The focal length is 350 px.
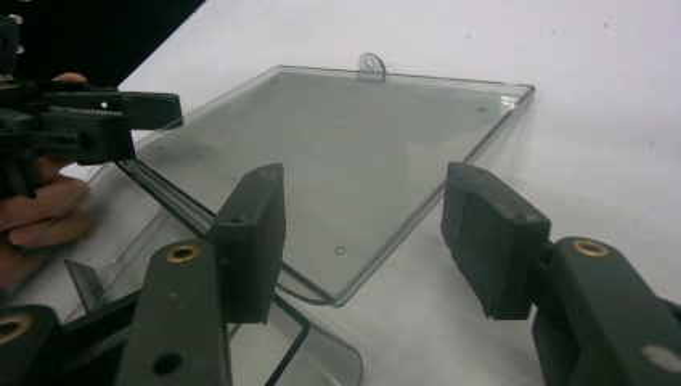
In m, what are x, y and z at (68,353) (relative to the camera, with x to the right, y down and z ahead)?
(-0.045, 0.026, 0.057)

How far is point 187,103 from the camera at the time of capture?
1.004 feet

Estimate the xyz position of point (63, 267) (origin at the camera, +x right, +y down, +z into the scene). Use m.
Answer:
(-0.157, 0.043, 0.196)

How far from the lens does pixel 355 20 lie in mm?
256

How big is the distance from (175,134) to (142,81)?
19.1 centimetres

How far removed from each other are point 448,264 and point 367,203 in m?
0.042

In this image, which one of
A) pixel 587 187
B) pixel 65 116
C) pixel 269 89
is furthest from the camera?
pixel 269 89

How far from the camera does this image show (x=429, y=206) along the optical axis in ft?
0.418

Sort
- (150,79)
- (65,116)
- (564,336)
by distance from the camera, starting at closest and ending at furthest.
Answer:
1. (564,336)
2. (65,116)
3. (150,79)

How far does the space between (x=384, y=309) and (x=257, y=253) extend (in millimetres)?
68

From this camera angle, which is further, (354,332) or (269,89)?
(269,89)

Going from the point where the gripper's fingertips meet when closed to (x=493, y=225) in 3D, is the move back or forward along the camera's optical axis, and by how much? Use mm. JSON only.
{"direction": "back", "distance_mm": 37}

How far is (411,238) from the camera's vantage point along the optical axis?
13.0cm

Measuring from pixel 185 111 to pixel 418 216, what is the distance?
244mm

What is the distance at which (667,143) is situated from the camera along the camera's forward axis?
0.112 meters

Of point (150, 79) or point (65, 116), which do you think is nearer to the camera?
point (65, 116)

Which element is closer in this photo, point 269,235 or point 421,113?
point 269,235

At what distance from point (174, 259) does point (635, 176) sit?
135 millimetres

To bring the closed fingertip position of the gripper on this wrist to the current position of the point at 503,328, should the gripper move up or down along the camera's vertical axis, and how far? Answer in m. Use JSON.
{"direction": "down", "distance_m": 0.034}

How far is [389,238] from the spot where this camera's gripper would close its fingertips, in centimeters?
2.2

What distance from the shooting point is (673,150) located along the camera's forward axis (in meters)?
0.110

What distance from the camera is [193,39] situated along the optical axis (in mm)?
408

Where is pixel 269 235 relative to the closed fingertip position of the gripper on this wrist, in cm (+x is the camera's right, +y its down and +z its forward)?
(-2.5, 0.3, -3.3)

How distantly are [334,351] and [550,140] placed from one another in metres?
0.111

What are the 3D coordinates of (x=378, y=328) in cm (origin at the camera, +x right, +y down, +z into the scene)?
(1.3, 4.7, 12.0)

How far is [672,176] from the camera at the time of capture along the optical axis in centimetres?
10.6

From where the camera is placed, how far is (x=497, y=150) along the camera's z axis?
13.9 cm
